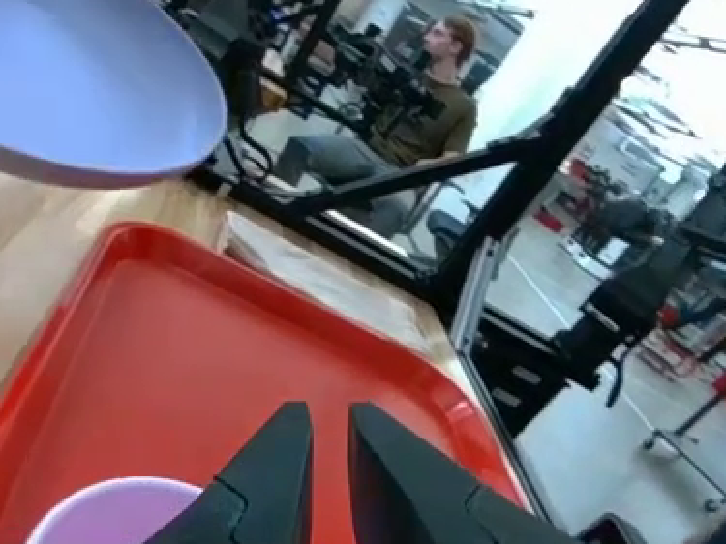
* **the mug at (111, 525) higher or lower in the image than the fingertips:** lower
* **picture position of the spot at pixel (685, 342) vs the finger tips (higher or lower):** higher
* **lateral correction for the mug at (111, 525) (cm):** left: 5.9
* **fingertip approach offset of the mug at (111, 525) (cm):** 5.6
